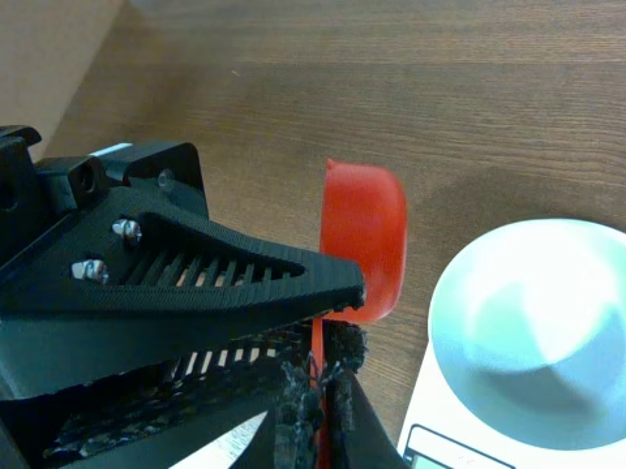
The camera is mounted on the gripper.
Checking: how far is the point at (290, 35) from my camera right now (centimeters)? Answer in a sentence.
The point at (290, 35) is at a depth of 53.9 cm.
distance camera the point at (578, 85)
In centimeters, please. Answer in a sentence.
The camera sees the point at (578, 85) at a depth of 33.6 cm.
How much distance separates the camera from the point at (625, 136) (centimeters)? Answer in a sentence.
The distance between the lens and the point at (625, 136) is 30.6 cm.
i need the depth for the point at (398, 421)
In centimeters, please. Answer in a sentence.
The camera's distance to the point at (398, 421) comes out to 31.6 cm.
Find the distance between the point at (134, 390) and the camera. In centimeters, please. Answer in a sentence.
From where the picture was taken, the point at (134, 390) is about 11.2 cm away.
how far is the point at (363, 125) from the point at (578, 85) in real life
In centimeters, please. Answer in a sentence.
Measured point to point, the point at (578, 85) and the point at (363, 125) are 19.1 cm apart.
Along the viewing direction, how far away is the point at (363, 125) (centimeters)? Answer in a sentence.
Looking through the camera, the point at (363, 125) is about 43.1 cm away.
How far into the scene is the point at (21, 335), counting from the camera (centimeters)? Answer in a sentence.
Seen from the camera, the point at (21, 335) lies at a depth of 7.9 cm.
